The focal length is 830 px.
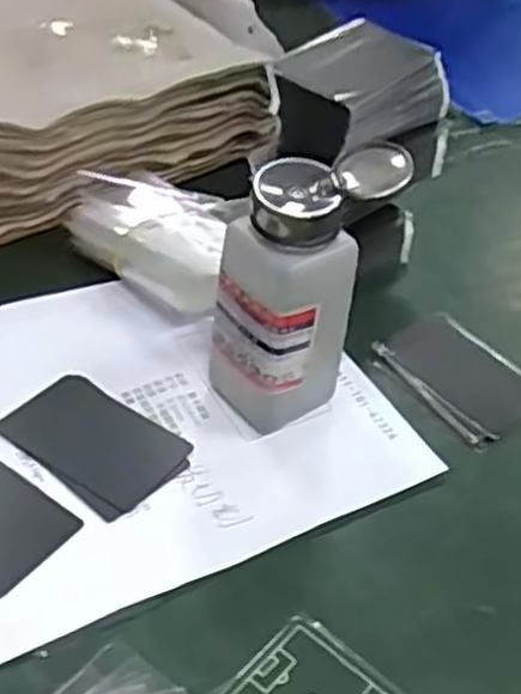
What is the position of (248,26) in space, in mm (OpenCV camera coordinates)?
(-8, -228, 642)

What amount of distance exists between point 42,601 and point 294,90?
0.312 meters

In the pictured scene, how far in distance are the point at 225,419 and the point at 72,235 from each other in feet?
0.527

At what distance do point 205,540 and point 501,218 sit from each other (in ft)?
1.096

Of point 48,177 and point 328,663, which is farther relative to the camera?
point 48,177

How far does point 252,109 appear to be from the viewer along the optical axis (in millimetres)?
604

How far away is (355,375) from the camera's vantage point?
1.542 feet

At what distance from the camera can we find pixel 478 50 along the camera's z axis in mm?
772

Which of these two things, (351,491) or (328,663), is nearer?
(328,663)

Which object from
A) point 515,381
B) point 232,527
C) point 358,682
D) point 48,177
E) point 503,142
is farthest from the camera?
point 503,142

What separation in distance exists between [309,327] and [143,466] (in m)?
0.106

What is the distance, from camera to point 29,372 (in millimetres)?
452

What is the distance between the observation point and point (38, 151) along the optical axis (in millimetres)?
518

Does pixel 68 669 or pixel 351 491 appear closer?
pixel 68 669

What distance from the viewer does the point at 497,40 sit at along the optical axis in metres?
0.807

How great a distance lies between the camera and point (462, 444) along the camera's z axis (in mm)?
439

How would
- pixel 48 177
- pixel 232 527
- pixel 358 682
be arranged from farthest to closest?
pixel 48 177 > pixel 232 527 > pixel 358 682

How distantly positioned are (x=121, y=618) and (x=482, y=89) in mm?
564

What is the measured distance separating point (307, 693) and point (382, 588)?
6.8 cm

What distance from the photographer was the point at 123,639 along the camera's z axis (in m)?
0.337

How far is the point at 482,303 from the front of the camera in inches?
20.73

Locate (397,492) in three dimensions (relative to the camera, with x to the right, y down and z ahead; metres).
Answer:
(0.069, 0.073, 0.411)

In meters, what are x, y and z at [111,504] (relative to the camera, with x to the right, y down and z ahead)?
(-0.071, 0.075, 0.391)
